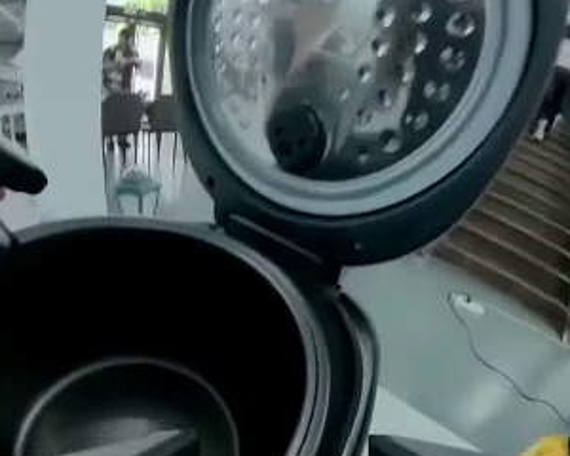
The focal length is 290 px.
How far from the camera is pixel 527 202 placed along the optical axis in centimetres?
226.9

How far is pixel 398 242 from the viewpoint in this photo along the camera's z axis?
0.15 metres

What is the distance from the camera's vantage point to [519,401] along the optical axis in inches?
36.54

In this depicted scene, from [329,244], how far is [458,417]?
45.71 inches

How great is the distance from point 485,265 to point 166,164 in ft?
11.37

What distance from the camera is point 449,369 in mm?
1080

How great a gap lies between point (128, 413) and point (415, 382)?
3.773 feet

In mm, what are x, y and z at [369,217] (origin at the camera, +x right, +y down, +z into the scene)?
(49, -7, 165)

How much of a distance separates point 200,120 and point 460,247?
2346mm

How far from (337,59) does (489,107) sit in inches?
3.46

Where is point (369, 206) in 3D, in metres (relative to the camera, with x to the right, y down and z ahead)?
(0.049, -0.014, 0.167)

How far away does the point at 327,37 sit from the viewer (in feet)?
0.53

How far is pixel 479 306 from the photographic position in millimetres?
1546

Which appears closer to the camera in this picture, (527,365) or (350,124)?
(350,124)

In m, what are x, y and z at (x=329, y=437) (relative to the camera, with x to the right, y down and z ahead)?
(0.020, 0.090, 0.102)

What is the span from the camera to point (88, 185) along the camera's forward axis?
3.339 feet

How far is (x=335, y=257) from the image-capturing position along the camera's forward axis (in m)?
0.18

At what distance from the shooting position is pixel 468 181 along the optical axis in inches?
4.89

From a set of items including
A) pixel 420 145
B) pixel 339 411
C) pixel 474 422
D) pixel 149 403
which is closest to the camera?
pixel 339 411

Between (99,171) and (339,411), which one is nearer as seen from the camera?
(339,411)

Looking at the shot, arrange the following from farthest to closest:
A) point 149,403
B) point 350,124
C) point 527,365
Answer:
point 527,365 > point 149,403 > point 350,124

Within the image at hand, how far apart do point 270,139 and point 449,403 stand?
1.22 metres

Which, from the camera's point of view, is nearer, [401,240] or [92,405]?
[401,240]
